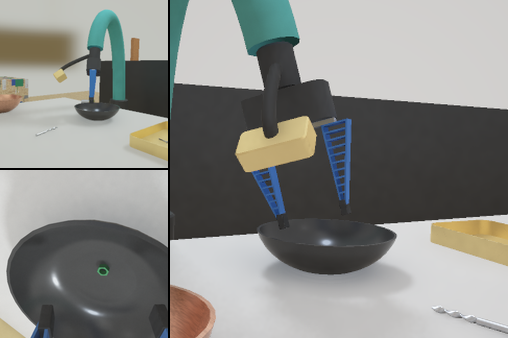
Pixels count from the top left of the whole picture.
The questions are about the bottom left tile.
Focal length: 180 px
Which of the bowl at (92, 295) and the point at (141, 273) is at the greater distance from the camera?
the bowl at (92, 295)
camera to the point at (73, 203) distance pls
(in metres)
0.144 metres
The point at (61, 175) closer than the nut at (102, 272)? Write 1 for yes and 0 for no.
1
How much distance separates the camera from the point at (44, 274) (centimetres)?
18.2 centimetres
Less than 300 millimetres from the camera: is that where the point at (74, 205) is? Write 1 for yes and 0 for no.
1
